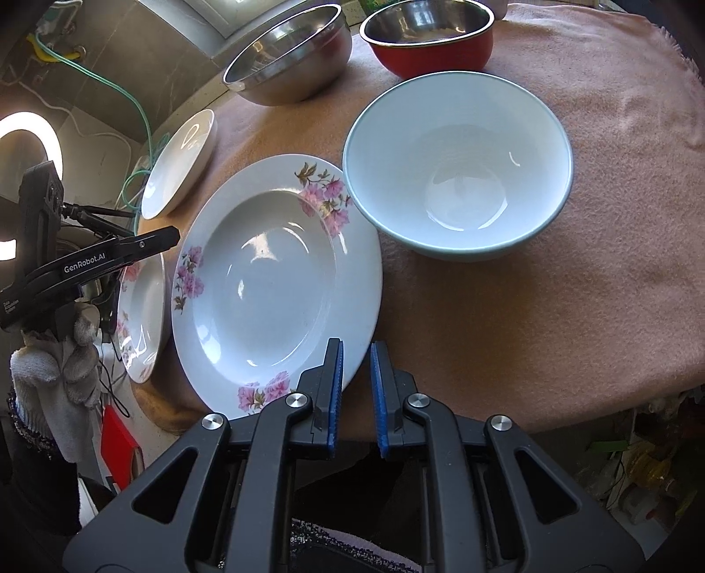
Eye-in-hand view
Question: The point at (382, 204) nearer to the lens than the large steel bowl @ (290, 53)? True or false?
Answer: True

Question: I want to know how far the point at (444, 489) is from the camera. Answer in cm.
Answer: 4.5 centimeters

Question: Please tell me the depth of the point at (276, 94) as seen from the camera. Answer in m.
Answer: 0.203 meters

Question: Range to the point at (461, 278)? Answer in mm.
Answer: 144 millimeters

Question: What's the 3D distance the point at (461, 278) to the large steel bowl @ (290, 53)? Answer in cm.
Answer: 21.5 centimeters

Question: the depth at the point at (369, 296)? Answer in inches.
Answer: 5.4 inches

